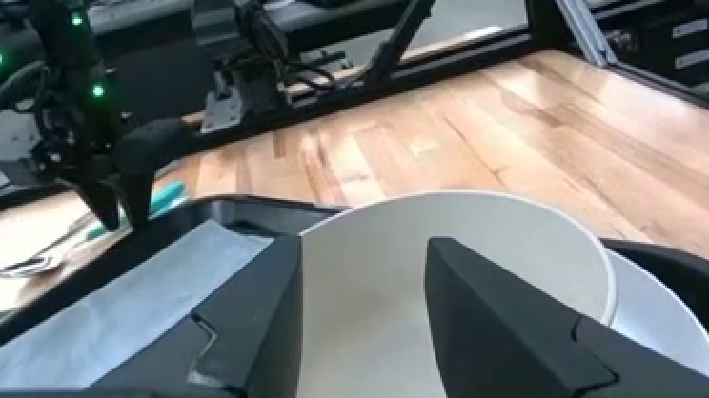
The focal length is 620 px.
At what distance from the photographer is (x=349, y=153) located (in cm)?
62.1

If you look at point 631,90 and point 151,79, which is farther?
point 151,79

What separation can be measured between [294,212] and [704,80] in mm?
615

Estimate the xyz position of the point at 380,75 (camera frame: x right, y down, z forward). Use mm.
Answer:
(30, -152, 751)

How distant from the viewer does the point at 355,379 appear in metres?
0.326

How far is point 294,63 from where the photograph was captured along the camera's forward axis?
30.57 inches

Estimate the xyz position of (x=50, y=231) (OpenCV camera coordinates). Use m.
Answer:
(-0.319, 0.034, 0.628)

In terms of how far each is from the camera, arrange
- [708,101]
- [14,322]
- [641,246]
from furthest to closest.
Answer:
[708,101] → [14,322] → [641,246]

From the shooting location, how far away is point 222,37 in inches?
26.92

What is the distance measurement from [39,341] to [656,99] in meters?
0.542

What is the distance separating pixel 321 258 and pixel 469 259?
0.248 metres

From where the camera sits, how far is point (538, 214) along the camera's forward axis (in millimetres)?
311

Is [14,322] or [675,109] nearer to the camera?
[14,322]

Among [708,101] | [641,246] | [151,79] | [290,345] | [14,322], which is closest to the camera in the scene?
[290,345]

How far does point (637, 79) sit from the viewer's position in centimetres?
61.5

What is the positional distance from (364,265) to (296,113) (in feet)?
1.392

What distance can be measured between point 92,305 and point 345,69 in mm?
490

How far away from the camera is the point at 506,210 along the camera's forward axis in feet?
1.056

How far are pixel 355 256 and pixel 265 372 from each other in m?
0.277

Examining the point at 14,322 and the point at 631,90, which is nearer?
the point at 14,322

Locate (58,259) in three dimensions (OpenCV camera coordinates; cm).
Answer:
(-27.7, 5.7, 56.2)

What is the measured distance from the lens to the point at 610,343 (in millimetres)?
71

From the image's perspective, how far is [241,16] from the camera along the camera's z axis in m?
0.679
